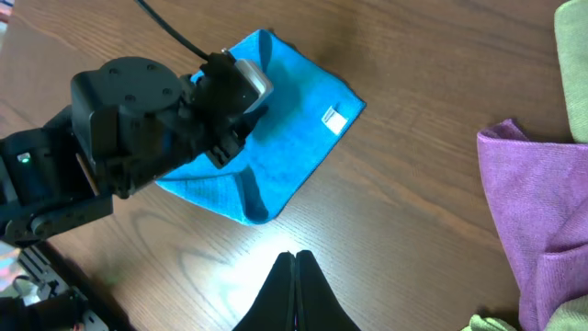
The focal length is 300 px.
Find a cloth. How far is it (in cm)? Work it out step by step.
Pixel: (245, 191)
Edge pixels: (208, 208), (309, 60)
Apparent span = √((309 - 208)² + (208 - 60)²) = 179 px
Real span ≈ 24.5 cm
Distance from the camera = focal length × real span / apparent span = 300 × 24.5 / 179 = 41.1 cm
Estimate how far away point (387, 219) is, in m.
0.347
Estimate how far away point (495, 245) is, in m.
0.303
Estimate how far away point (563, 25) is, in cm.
27.6
